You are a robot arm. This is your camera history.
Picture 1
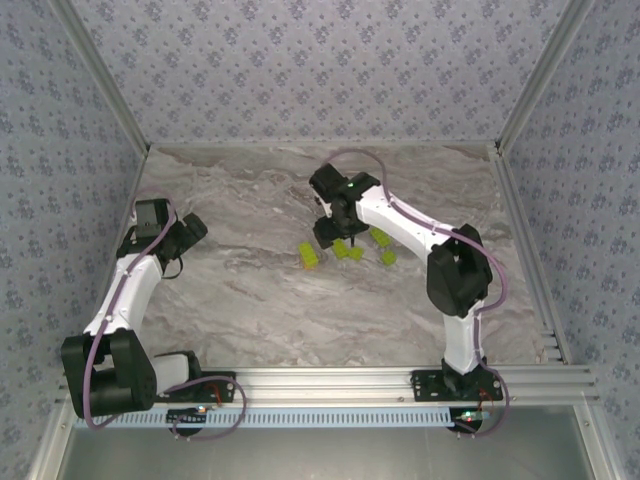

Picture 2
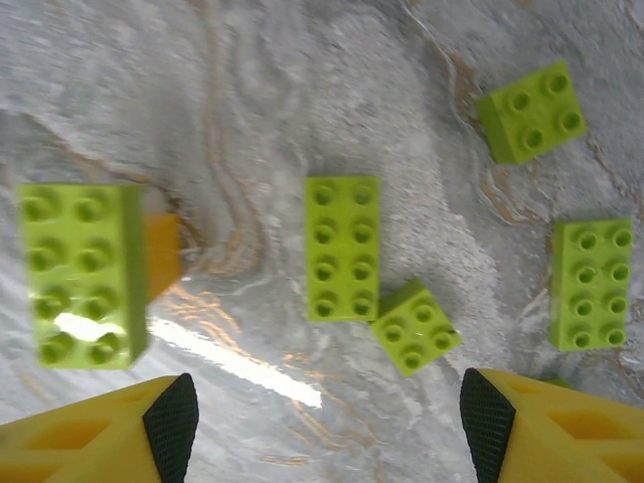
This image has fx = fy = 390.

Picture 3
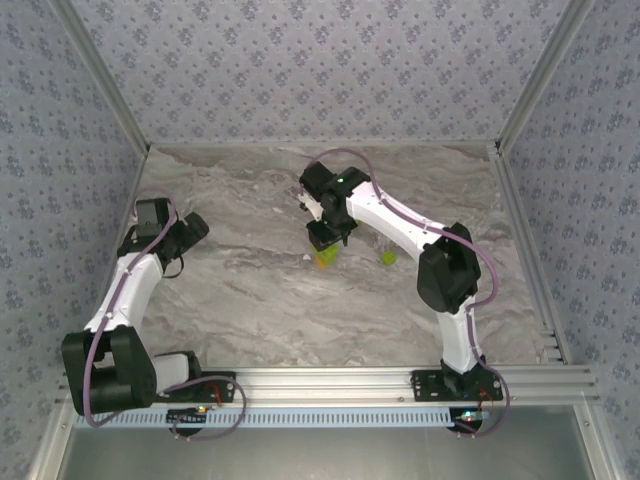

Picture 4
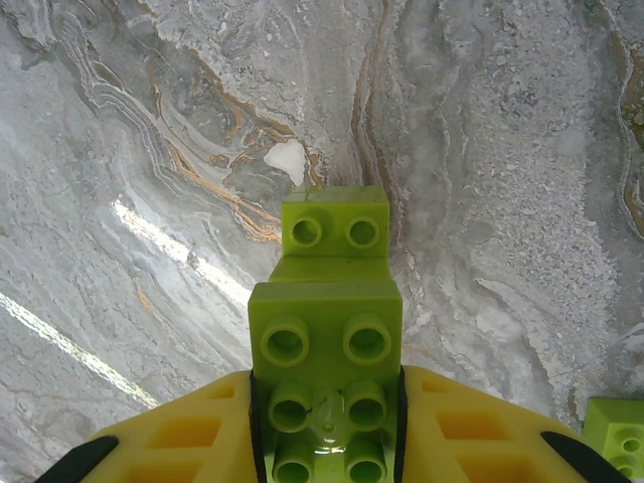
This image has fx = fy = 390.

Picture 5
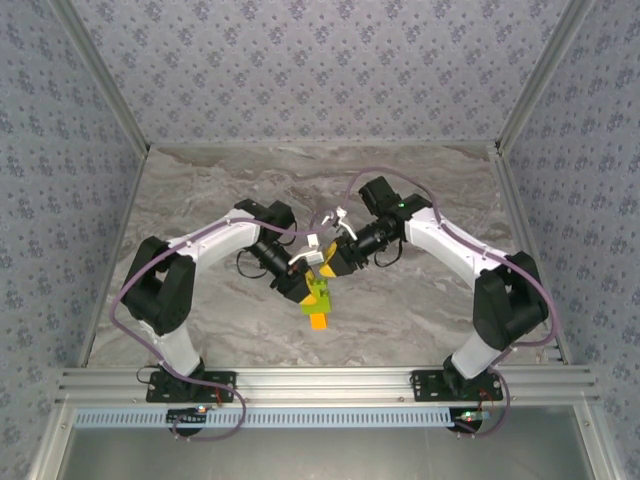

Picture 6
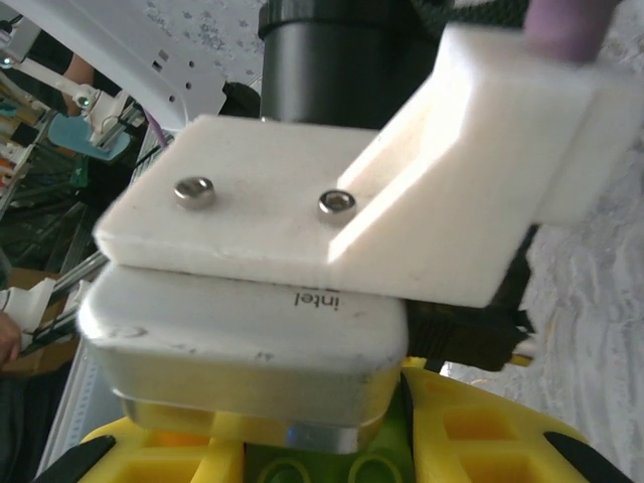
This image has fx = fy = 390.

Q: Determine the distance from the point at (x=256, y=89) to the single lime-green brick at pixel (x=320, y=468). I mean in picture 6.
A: 27.3 inches
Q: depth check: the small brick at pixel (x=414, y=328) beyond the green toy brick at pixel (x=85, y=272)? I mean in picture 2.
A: yes
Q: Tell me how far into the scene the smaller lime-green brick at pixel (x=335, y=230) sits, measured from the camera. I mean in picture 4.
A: 4.4 inches
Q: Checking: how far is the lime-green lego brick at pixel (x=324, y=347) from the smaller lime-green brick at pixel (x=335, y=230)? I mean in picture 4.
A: 1.5 inches
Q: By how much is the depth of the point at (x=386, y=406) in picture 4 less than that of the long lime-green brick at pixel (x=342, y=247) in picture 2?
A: 3.3 inches
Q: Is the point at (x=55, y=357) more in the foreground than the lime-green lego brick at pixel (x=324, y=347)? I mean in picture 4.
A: no
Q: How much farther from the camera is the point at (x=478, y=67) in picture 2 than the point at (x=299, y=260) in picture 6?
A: 4.9 inches
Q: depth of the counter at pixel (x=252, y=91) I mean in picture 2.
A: 6.8 inches
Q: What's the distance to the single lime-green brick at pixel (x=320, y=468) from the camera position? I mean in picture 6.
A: 2.5 inches
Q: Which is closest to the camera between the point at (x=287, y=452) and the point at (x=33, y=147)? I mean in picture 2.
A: the point at (x=33, y=147)
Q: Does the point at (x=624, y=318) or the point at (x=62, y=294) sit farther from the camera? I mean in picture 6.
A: the point at (x=62, y=294)
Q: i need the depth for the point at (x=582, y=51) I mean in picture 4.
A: 6.4 inches
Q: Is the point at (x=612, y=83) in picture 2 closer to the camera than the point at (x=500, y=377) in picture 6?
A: yes
